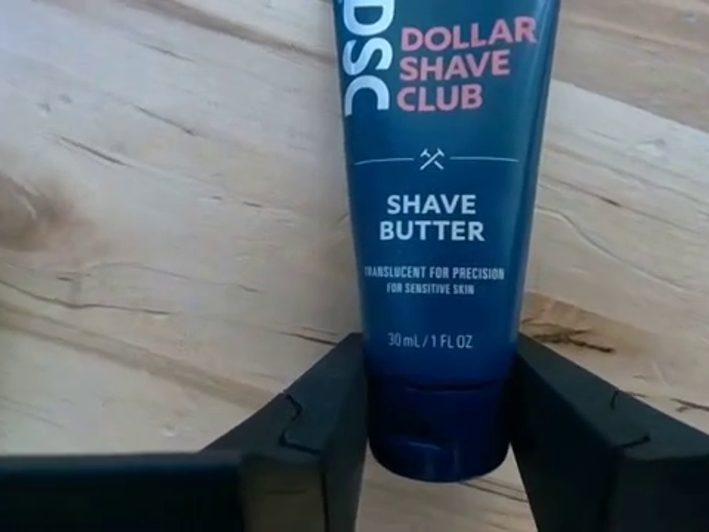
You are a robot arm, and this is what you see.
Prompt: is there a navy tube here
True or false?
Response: True

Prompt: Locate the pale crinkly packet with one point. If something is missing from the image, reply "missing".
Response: missing

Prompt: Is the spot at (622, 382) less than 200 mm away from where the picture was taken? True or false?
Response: True

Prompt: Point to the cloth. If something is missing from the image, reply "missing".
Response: missing

